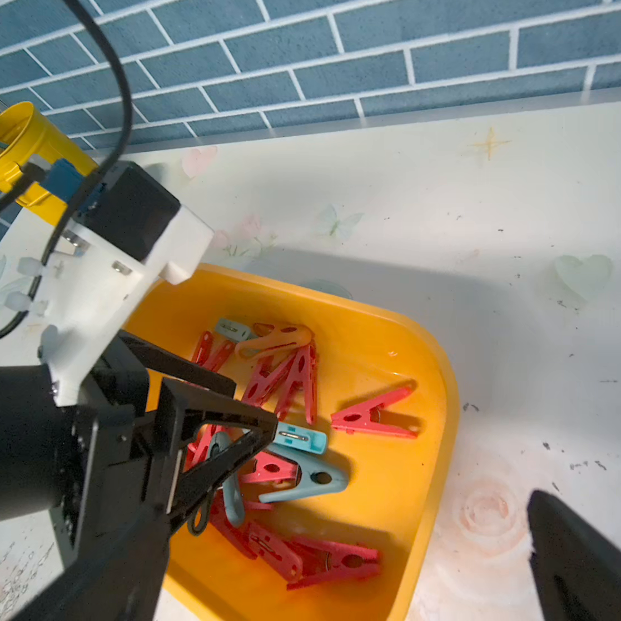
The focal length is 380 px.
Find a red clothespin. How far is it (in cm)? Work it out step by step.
Location: (333, 561)
Opposite edges: (302, 563), (378, 563)
Span in the image = 378 - 302 = 76 px
Physical span ~ 4.6 cm
Distance = focal length * physical span / span in the image = 380 * 4.6 / 76 = 23.0 cm
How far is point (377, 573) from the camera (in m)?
0.21
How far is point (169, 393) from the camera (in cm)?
15.1
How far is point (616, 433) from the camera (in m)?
0.21
